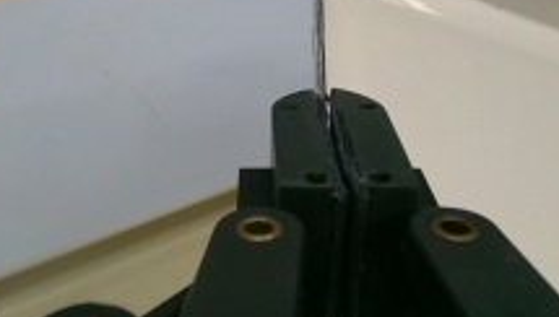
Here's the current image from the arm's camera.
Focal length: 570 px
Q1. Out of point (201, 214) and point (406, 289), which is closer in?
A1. Point (406, 289).

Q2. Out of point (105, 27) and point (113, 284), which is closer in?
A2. Point (113, 284).

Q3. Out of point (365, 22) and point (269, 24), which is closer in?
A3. Point (365, 22).

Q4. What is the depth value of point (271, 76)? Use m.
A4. 0.357 m.

